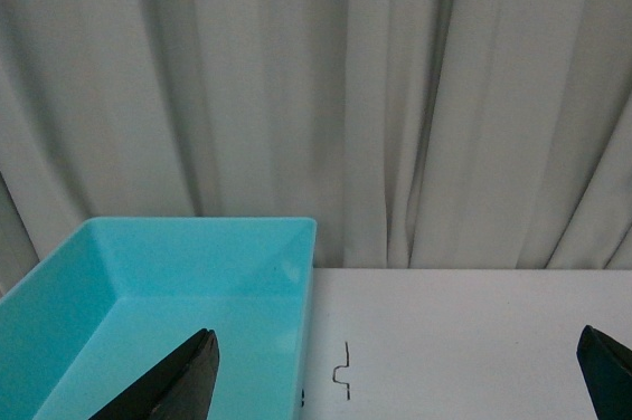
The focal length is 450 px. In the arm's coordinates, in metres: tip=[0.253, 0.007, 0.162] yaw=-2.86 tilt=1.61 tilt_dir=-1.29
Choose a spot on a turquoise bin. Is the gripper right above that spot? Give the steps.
Turquoise bin: pixel (150, 333)
Spot straight below the gripper: below the image
Offset right in the image ≈ -0.212 m
Offset up in the image ≈ 0.285 m
Image right, in the arm's axes = (cos(yaw), sin(yaw)) = (cos(-2.86), sin(-2.86)) = (-0.961, -0.278)
Image up, in the arm's axes = (-sin(yaw), cos(yaw)) = (0.278, -0.961)
Move = offset right × image right + offset up × image up = -0.212 × (-0.961, -0.278) + 0.285 × (0.278, -0.961) = (0.283, -0.215) m
Target = tip + move = (0.253, 0.007) + (0.283, -0.215) = (0.536, -0.208) m
Distance to move = √(0.283² + (-0.215)²) = 0.355 m
Lined up (within 0.02 m)? 0.355 ≥ 0.02, so no
